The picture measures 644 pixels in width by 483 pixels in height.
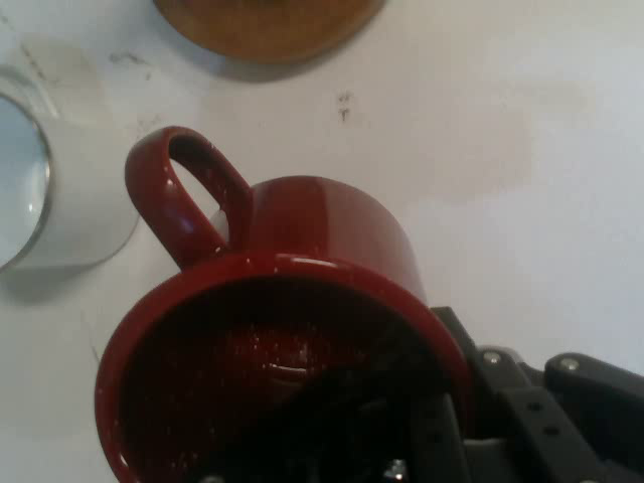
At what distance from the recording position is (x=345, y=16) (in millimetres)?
303

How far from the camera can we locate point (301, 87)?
32.2cm

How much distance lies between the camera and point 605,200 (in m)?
0.281

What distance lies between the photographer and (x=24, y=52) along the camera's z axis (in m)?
0.370

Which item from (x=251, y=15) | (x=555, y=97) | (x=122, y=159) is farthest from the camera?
(x=122, y=159)

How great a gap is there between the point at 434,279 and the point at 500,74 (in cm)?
10.4

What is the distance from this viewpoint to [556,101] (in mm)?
287

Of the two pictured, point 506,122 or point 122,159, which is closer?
point 506,122

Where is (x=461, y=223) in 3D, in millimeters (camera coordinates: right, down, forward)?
(68, -8, 298)

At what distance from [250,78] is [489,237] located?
152 mm

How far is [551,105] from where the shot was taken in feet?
0.945

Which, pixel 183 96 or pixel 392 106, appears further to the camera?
pixel 183 96

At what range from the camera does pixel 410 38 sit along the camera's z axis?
30.7cm

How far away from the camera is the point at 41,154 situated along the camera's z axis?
0.914 feet

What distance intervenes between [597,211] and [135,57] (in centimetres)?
25.9

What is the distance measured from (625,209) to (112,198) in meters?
0.252

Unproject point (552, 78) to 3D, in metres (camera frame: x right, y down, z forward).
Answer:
(0.108, -0.076, 0.288)
